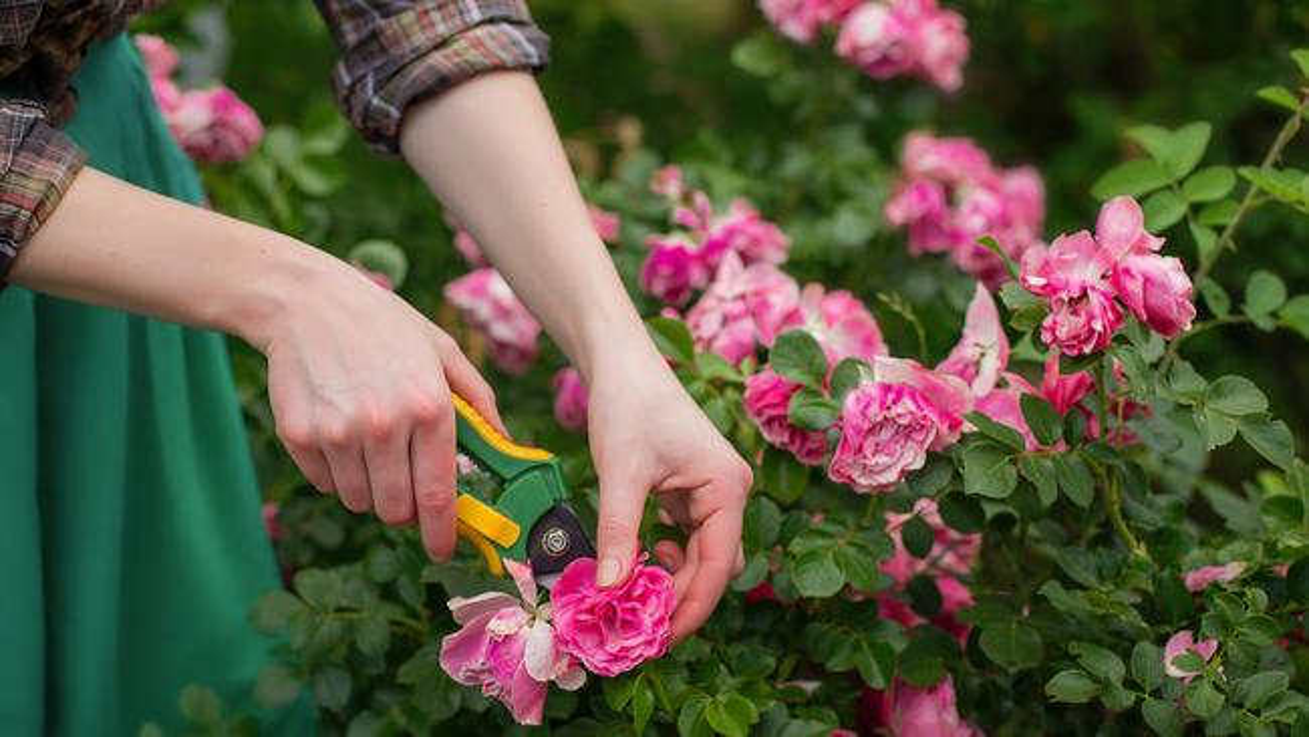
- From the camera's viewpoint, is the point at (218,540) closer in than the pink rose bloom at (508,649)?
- No
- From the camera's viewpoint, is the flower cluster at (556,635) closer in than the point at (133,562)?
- Yes
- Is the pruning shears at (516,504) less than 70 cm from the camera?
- No
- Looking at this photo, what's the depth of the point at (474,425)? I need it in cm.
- Roughly 129.7 cm
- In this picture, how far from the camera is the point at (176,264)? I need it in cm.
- Roughly 126.8 cm
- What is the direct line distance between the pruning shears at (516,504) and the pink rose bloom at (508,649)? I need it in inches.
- Roughly 3.3 in
